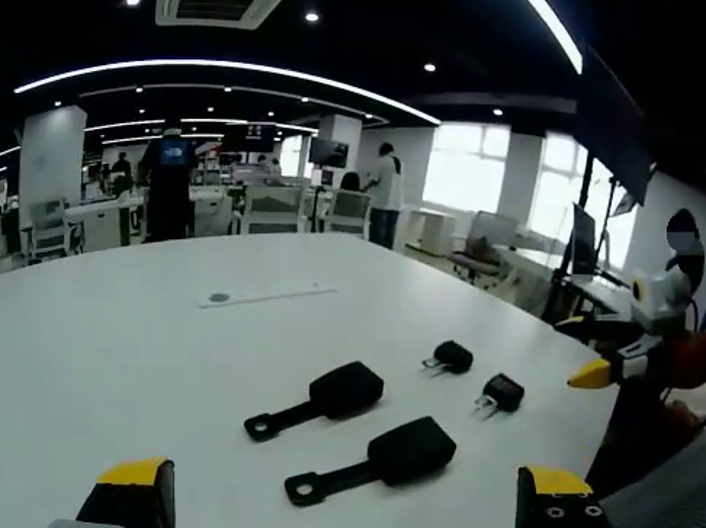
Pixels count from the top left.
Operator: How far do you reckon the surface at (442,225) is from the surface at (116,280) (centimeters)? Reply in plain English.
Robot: approx 448 cm
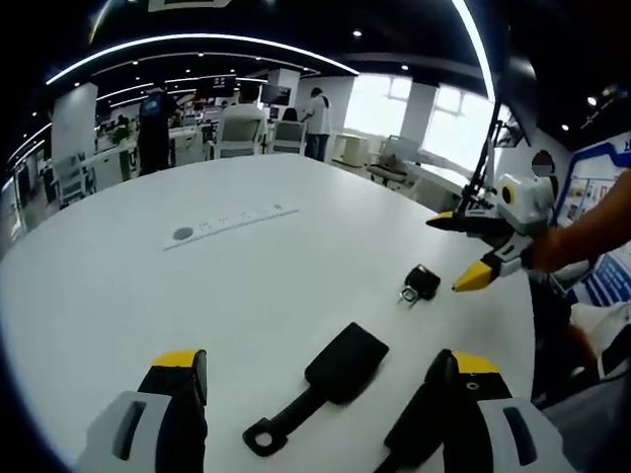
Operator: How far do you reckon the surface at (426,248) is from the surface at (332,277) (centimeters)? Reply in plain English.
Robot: approx 25 cm
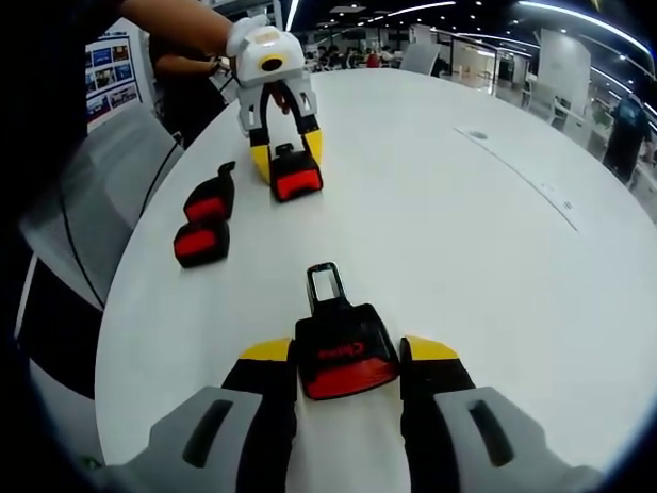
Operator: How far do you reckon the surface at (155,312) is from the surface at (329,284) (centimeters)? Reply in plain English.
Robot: approx 17 cm
